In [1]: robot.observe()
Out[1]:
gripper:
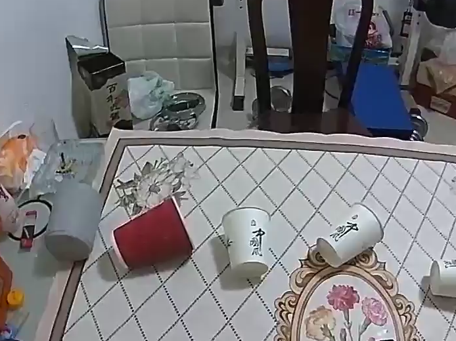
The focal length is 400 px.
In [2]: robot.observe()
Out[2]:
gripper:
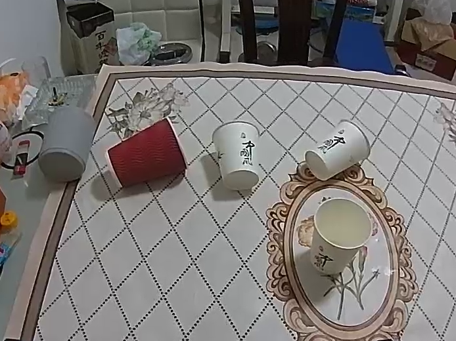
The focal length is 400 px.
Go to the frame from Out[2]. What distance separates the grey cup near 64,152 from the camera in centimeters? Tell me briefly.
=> Roughly 59.5 cm from the viewpoint.
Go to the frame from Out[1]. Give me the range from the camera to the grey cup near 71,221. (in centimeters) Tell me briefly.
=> Estimated at 60.7 cm.
